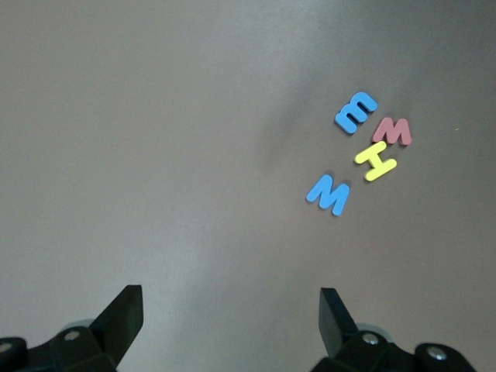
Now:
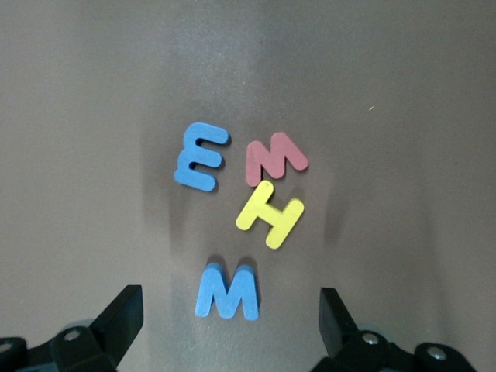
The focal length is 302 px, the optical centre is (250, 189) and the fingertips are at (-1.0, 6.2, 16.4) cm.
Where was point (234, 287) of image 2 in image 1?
[336, 192]
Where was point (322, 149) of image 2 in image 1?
[421, 139]
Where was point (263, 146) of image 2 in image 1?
[392, 122]
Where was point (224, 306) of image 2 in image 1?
[324, 200]
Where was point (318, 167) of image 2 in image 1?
[413, 147]
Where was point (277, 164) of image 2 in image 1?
[394, 135]
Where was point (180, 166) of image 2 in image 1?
[342, 112]
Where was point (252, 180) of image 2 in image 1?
[376, 138]
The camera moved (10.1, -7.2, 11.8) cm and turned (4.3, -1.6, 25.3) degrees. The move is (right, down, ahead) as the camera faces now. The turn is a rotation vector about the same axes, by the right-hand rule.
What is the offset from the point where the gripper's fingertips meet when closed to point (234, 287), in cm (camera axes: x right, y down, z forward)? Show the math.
Same point in image 1: (336, 192)
Lens distortion: small
Without the rotation = (336, 192) rotated by (-4.3, 1.6, -25.3) degrees = (343, 175)
Parallax in y = 175 - 287 = -112 px
Pixels from centre = 175 - 189 = -14 px
Depth = (focal length * move down - pixels from centre * move ahead) / parallax = (302 * (-7.2) - (-14) * 11.8) / (-112) = (-2174.4 - (-165.2)) / (-112) = -2009.2 / (-112) = 17.9 cm
Right of the camera = (x - centre x) * depth / focal length = (234 - 250) * 17.9 / 302 = -0.9 cm
Down from the camera = (y - centre y) * depth / focal length = (287 - 189) * 17.9 / 302 = 5.8 cm
From the fingertips = (right, down, depth) - fingertips = (-0.9, 5.8, 17.9) - (-1.0, 6.2, 16.4) = (0.1, -0.4, 1.5) cm
Would closing now pinch that exact spot? maybe
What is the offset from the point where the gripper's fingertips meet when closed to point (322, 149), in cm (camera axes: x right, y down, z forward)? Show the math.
Same point in image 1: (421, 139)
Lens distortion: small
Without the rotation = (421, 139) rotated by (-4.3, 1.6, -25.3) degrees = (396, 91)
Parallax in x = 396 - 322 = 74 px
Pixels from centre = 396 - 250 = 146 px
Depth = (focal length * move right - pixels from centre * move ahead) / parallax = (302 * 10.1 - 146 * 11.8) / 74 = (3050.2 - 1722.8) / 74 = 1327.4 / 74 = 17.9 cm
Right of the camera = (x - centre x) * depth / focal length = (322 - 250) * 17.9 / 302 = 4.3 cm
Down from the camera = (y - centre y) * depth / focal length = (149 - 189) * 17.9 / 302 = -2.4 cm
From the fingertips = (right, down, depth) - fingertips = (4.3, -2.4, 17.9) - (-1.0, 6.2, 16.4) = (5.3, -8.6, 1.5) cm
Would closing now pinch that exact spot? no
